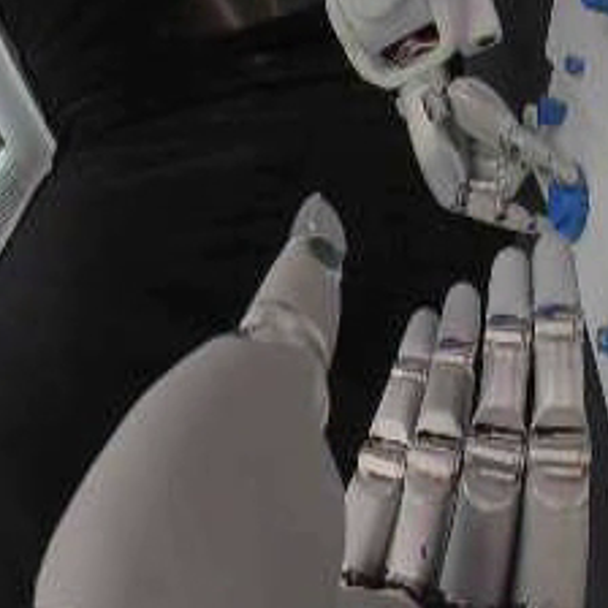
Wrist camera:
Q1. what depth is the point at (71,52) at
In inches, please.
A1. About 48.3 inches

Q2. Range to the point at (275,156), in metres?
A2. About 1.094 metres

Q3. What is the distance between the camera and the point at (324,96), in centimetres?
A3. About 123.2 centimetres

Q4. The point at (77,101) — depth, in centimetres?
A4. About 136.8 centimetres

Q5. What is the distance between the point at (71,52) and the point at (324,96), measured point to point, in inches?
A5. About 41.0 inches

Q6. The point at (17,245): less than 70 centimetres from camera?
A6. Nope

